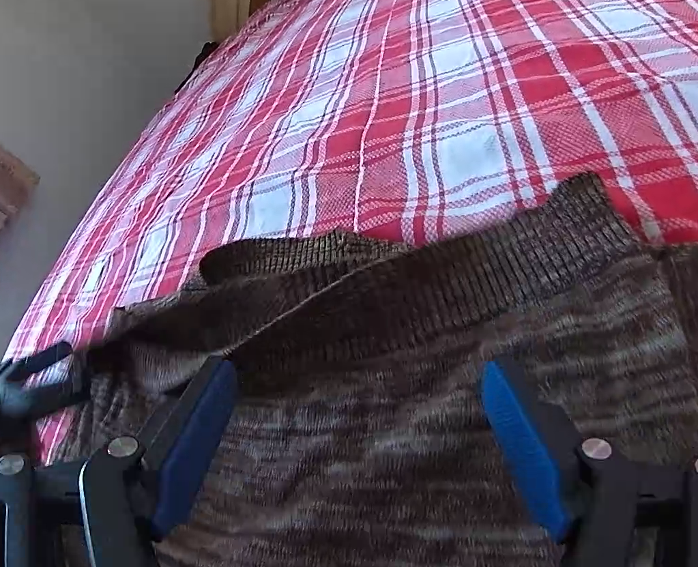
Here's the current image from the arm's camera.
Question: Would pixel x=340, y=331 be more than 8.6 centimetres from the camera in this shot?
Answer: yes

Question: Depth to pixel x=623, y=437, please. Measure in centimetres. Round it.
Answer: approx. 11 centimetres

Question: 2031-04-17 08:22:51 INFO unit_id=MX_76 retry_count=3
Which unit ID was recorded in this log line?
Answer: The recorded unit ID is MX_76.

Question: Please determine whether pixel x=388, y=288 is closer to the camera than the brown knitted sweater near x=422, y=397.
Answer: no

Question: Now determine: pixel x=249, y=59 or pixel x=328, y=397, which is farther from the camera?
Answer: pixel x=249, y=59

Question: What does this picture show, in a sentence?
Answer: It shows a gripper with blue-padded fingers over a brown knitted garment lying on a red and white plaid cloth.

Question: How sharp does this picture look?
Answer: Slightly soft, with some blur.

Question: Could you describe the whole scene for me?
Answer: A brown knitted garment with a ribbed edge lies on a red, white and pink plaid cloth that looks like a bedspread. Dark gripper fingers with blue pads reach in from the bottom of the view, and another dark gripper is partly visible at the left edge. A plain grey surface shows in the upper left.

